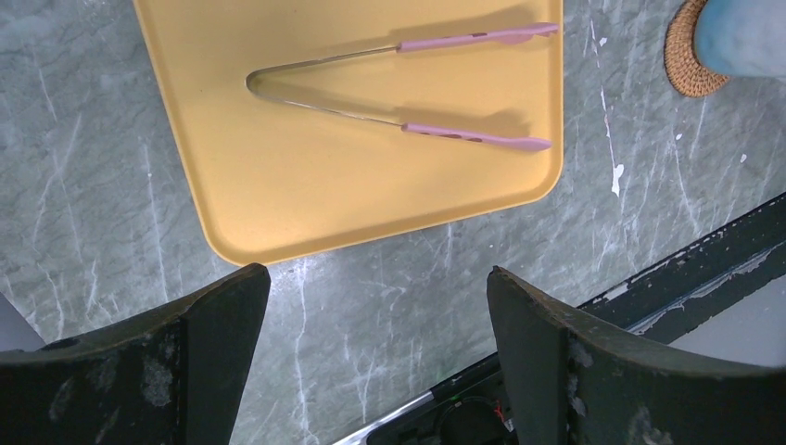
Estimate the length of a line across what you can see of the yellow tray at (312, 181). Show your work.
True span ≈ 31.5 cm
Edge pixels: (173, 132), (562, 132)
Apparent span = 562 − 173 = 389 px
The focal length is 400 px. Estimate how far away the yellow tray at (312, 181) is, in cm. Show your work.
Distance = focal length × true span ÷ apparent span = 400 × 31.5 ÷ 389 = 32.4 cm
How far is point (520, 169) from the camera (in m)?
0.364
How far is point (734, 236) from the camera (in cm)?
47.9
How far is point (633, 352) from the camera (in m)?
0.072
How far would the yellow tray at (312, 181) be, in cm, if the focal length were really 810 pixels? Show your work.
Distance = focal length × true span ÷ apparent span = 810 × 31.5 ÷ 389 = 65.6 cm
